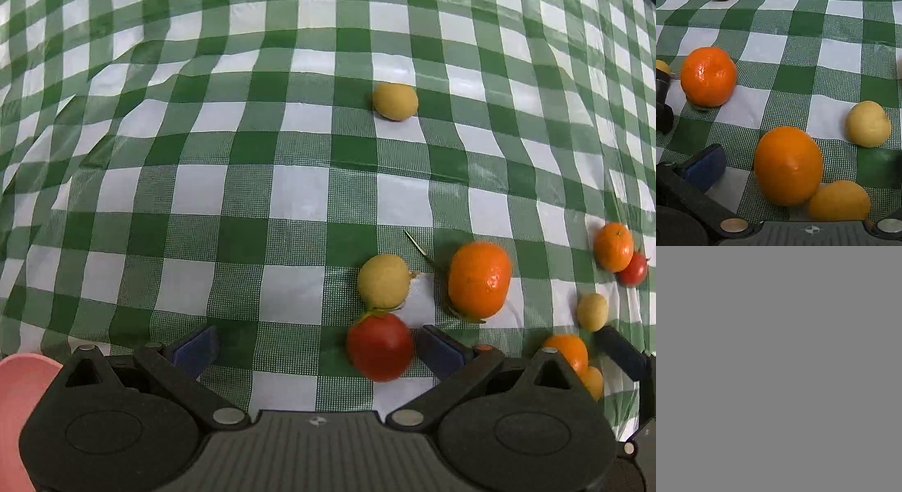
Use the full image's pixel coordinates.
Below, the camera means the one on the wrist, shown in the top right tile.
The pale yellow fruit at (868, 124) less wide than 5.7 cm? yes
depth of the mandarin at (789, 165)
In cm, please. Reply in plain English. It's 11.7 cm away.
Of the pale yellow fruit at (868, 124) and the yellow-orange fruit at (839, 200), which has the smaller depth? Reply in plain English. The yellow-orange fruit sits closer.
